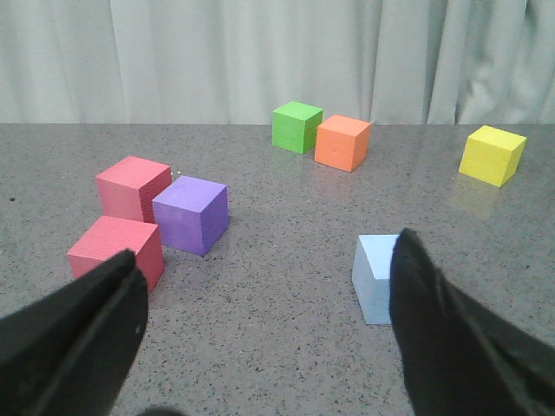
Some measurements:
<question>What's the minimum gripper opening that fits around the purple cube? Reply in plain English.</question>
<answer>Somewhere near 93 millimeters.</answer>
